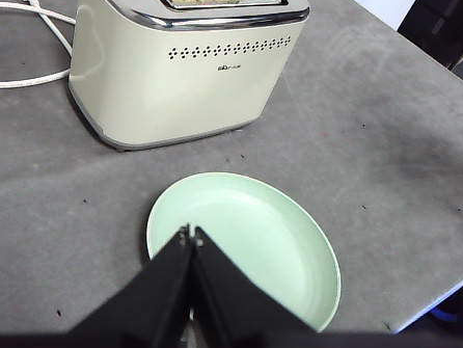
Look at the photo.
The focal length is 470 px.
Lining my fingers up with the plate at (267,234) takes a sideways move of 3.3 inches right.
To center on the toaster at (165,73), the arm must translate left.
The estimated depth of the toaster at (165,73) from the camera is 18.6 inches.
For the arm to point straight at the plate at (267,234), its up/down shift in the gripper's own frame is 7.7 inches down.
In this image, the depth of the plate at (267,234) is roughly 20.0 inches.
